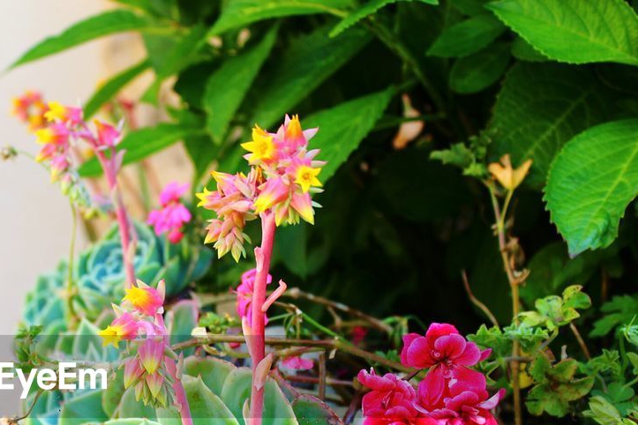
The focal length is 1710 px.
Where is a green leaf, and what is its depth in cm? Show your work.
Position in the image: (88, 33)
Opposite edges: (10, 65), (157, 21)
Span in pixels = sqrt((157 - 10)**2 + (65 - 21)**2) = 153 px
True span ~ 9.0 cm
Depth = focal length * true span / span in pixels = 1710 * 9.0 / 153 = 100.6 cm
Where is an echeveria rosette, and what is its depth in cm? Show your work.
Position in the image: (110, 276)
Opposite edges: (25, 308), (207, 249)
Span in pixels = sqrt((207 - 25)**2 + (308 - 249)**2) = 191 px
True span ~ 11.2 cm
Depth = focal length * true span / span in pixels = 1710 * 11.2 / 191 = 100.3 cm
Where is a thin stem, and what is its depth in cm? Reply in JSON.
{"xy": [258, 367], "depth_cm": 72.1}
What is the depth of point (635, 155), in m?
0.799
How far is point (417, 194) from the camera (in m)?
0.975
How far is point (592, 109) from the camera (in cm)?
86.9
